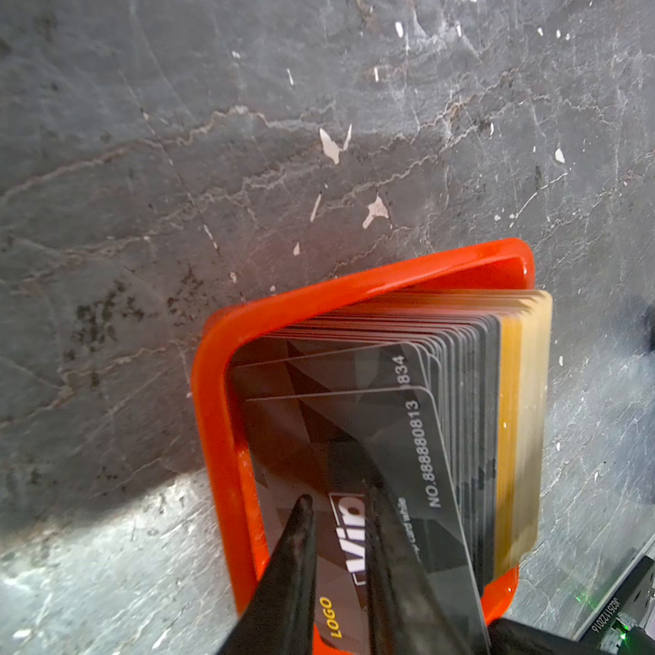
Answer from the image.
the small glossy orange plastic tray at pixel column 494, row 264 forward offset from fingertips along the approach axis: 39 millimeters
in-hand camera vertical offset from the gripper axis to the small glossy orange plastic tray: Up: 50 millimeters
required lateral move for the small glossy orange plastic tray: Right
